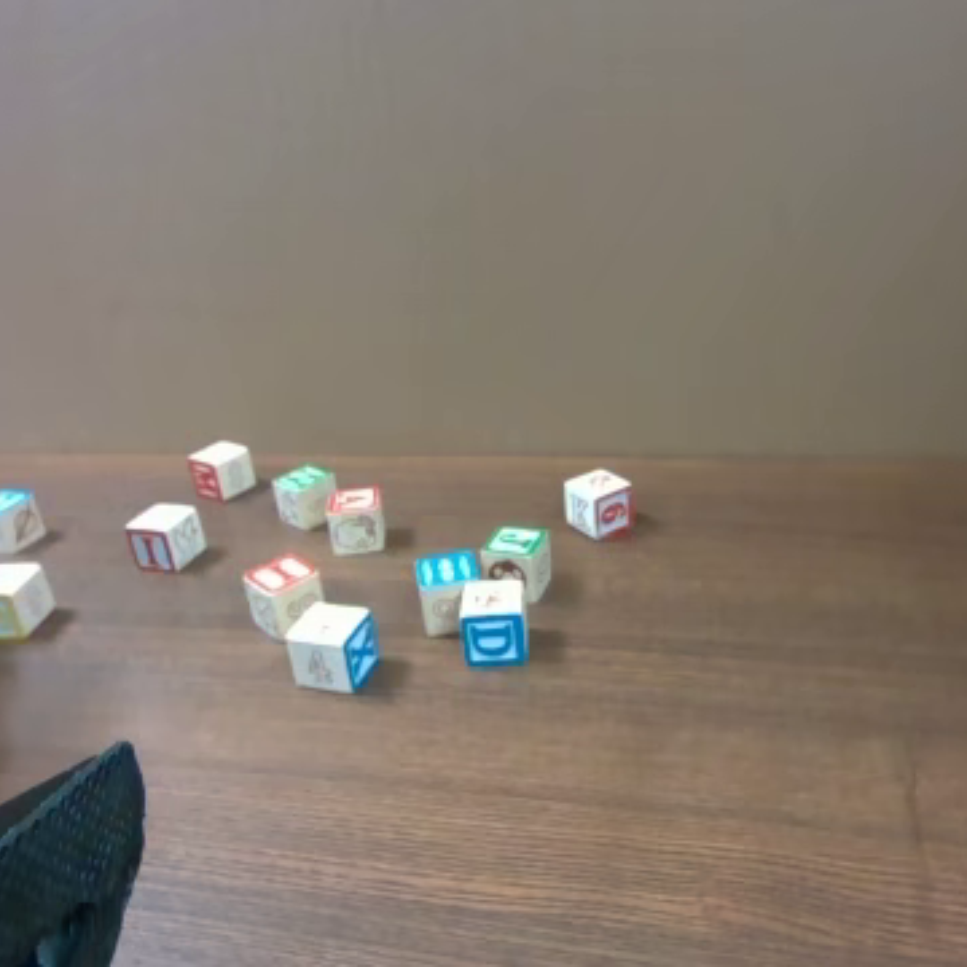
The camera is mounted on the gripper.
Prompt: Straight-line distance, gripper fingertips to the blue-faced cube at (492, 637)?
A) 14.8 centimetres
B) 32.0 centimetres
Response: B

